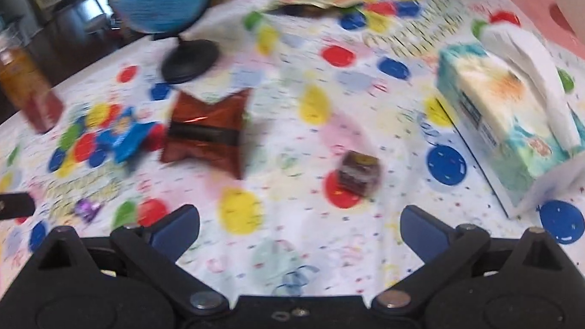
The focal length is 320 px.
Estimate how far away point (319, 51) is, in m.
0.399
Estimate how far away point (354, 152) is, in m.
0.279
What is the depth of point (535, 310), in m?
0.043
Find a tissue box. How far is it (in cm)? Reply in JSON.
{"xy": [497, 105], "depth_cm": 22.2}
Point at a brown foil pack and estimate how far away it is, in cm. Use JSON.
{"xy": [202, 130], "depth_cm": 28.8}
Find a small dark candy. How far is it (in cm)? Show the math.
Pixel: (359, 171)
Endpoints: (352, 192), (365, 155)
Span in the image = sqrt((365 - 352)**2 + (192 - 155)**2) = 39 px
Actual span ~ 3.4 cm
Distance = focal length * actual span / span in the image = 320 * 3.4 / 39 = 27.9 cm
